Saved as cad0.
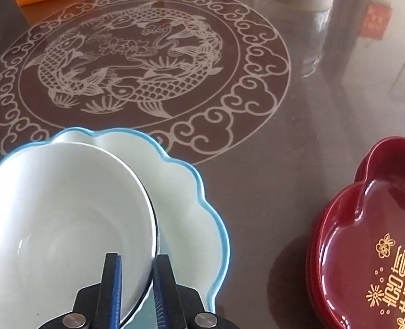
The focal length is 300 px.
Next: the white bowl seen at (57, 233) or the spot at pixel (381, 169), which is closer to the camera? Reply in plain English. Measured from the camera, the closer of the white bowl seen at (57, 233) and the spot at pixel (381, 169) is the white bowl seen at (57, 233).
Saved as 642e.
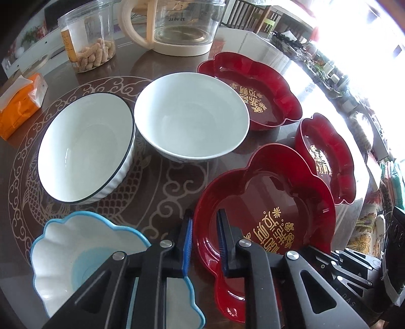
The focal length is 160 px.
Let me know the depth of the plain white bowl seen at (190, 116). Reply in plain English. The plain white bowl seen at (190, 116) lies at roughly 17.1 centimeters from the camera.
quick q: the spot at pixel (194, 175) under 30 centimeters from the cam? yes
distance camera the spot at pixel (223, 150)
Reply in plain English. From the viewpoint of this photo, the spot at pixel (223, 150) is 13.4 centimeters away.
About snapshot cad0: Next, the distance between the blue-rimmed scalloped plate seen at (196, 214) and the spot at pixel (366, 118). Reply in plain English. The direct distance between the blue-rimmed scalloped plate seen at (196, 214) and the spot at pixel (366, 118) works out to 21.2 centimeters.
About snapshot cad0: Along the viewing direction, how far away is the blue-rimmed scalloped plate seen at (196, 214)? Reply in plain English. The distance between the lens and the blue-rimmed scalloped plate seen at (196, 214) is 16.0 centimeters.
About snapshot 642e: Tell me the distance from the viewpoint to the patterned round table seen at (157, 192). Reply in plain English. From where the picture was taken, the patterned round table seen at (157, 192) is about 16.0 centimeters away.
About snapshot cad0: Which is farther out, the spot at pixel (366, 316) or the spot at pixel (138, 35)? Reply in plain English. In terms of distance to the camera, between the spot at pixel (366, 316) and the spot at pixel (138, 35) the larger belongs to the spot at pixel (138, 35).
